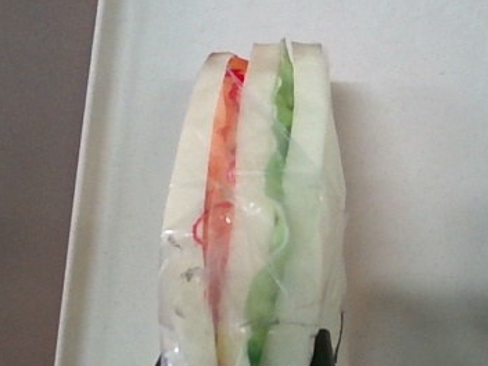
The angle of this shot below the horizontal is 72 degrees.
